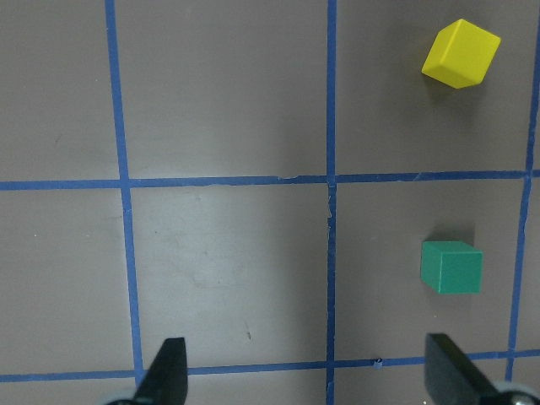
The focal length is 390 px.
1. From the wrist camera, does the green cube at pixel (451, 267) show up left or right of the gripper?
right
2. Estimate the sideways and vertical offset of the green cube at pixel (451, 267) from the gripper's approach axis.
right: 7.4 inches, down: 1.7 inches
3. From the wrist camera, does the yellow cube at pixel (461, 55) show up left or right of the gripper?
right
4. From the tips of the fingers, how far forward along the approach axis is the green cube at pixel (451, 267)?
approximately 10.8 inches
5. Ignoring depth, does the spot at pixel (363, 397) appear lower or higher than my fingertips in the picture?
lower
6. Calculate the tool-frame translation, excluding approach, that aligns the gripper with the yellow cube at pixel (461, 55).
right: 7.2 inches, up: 7.2 inches
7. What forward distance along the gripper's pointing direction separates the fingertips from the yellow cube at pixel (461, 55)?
approximately 10.2 inches
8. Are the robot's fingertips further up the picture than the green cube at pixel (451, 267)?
no
